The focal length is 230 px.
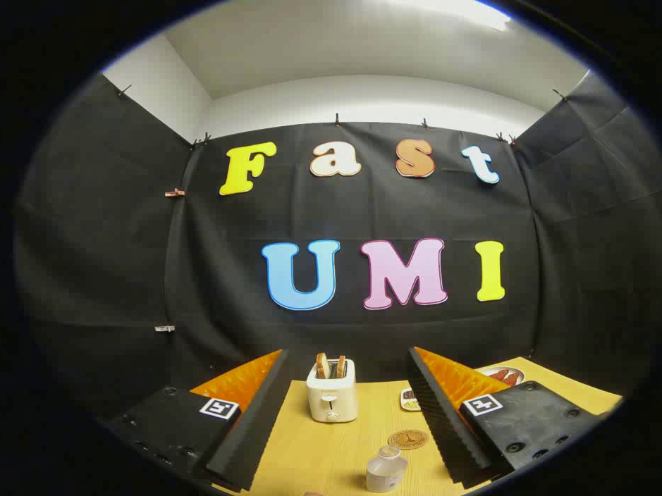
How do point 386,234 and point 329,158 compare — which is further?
point 329,158

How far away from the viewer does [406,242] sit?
2.844 ft

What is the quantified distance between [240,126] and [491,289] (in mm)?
1662

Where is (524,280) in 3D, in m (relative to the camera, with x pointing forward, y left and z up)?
(0.804, -0.918, -0.170)

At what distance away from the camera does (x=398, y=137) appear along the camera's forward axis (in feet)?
3.31

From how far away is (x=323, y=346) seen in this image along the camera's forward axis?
78.7cm

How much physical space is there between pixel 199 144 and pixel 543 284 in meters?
2.09

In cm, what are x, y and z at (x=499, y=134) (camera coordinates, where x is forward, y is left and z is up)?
(104.4, -108.5, 89.3)

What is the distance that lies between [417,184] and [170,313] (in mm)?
1308

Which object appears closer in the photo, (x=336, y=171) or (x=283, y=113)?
(x=336, y=171)

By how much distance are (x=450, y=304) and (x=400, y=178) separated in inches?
25.56

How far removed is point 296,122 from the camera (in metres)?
1.11

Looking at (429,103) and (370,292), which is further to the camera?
(429,103)

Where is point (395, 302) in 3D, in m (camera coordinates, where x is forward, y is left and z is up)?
(0.812, -0.239, -0.233)

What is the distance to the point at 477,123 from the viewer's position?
108.1cm

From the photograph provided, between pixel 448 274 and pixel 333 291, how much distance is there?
46.5cm

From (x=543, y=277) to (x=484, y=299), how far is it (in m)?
0.42

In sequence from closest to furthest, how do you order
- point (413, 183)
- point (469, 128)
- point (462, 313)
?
point (462, 313), point (413, 183), point (469, 128)

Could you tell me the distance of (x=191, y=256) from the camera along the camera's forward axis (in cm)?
90.4

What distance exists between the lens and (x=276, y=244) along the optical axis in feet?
2.93

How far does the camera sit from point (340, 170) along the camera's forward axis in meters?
0.97

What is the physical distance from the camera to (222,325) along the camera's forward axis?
2.702 feet

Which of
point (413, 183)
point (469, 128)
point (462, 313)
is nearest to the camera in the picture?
point (462, 313)
